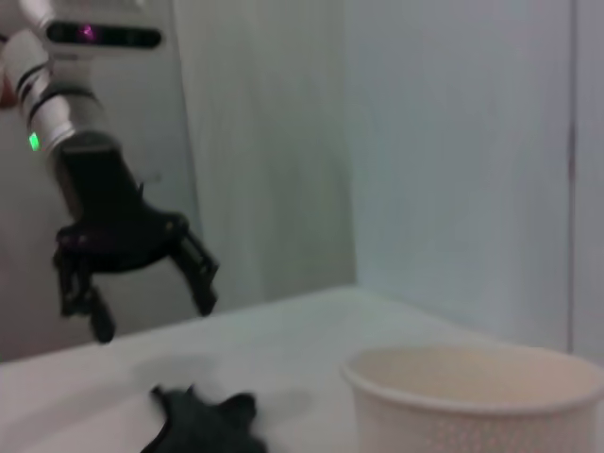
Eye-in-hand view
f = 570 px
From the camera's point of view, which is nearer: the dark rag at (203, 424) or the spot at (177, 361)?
dark rag at (203, 424)
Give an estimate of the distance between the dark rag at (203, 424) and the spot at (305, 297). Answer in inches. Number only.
16.2
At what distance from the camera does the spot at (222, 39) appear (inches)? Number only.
61.5
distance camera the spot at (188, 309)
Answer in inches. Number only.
76.6
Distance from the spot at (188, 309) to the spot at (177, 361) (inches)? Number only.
52.5
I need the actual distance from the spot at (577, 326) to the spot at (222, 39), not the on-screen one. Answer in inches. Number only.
50.3
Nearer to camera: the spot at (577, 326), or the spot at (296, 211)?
spot at (577, 326)
